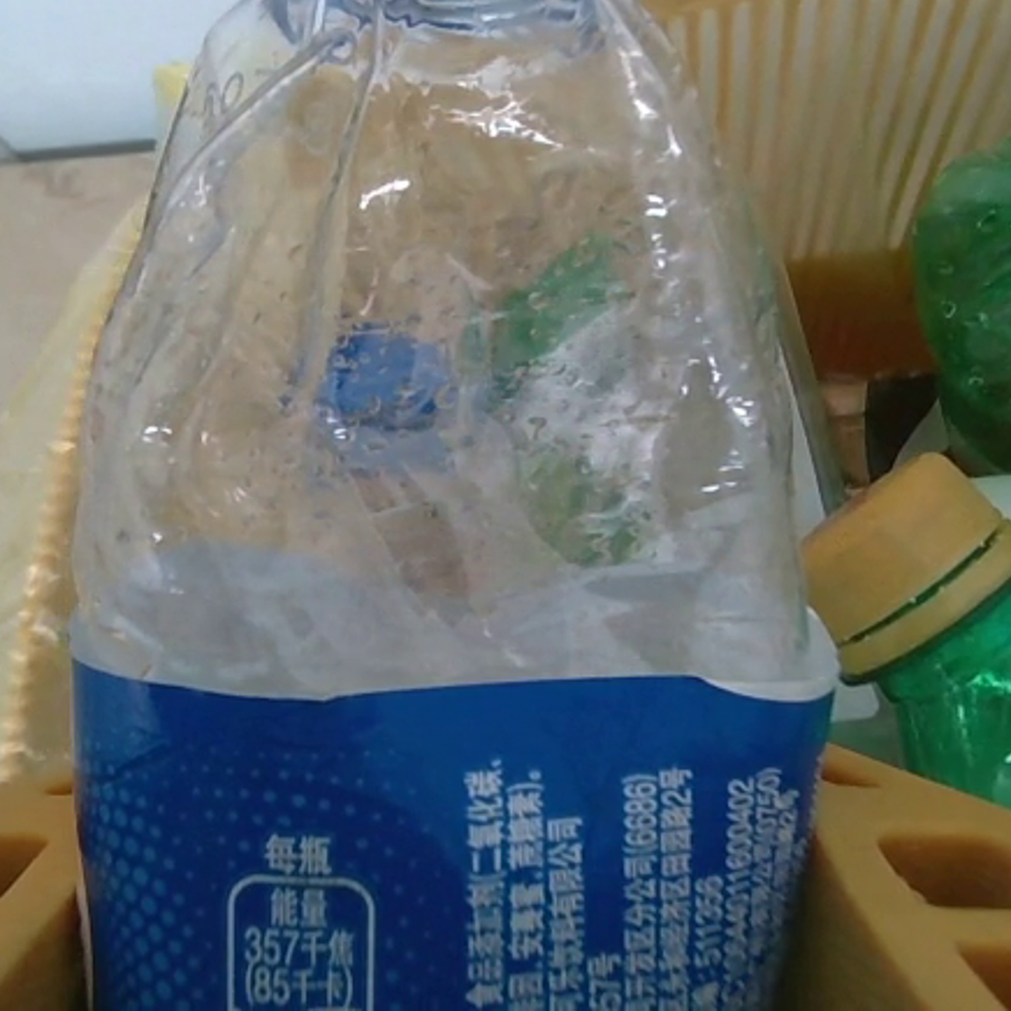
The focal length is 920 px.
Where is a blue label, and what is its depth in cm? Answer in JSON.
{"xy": [525, 847], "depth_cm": 5.6}
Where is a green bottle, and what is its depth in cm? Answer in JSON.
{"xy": [951, 617], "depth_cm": 11.5}
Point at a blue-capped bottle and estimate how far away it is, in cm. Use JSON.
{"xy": [451, 685], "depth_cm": 5.7}
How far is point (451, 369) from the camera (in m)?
0.072
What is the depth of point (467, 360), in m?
0.073
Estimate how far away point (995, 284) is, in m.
0.143
